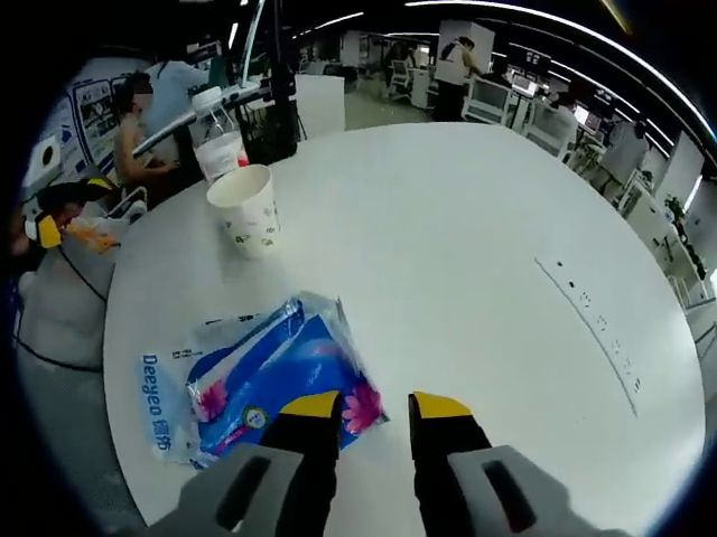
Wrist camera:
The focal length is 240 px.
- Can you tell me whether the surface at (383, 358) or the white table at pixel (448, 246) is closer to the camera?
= surface at (383, 358)
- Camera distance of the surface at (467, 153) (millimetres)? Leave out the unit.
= 415
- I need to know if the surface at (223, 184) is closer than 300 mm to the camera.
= Yes
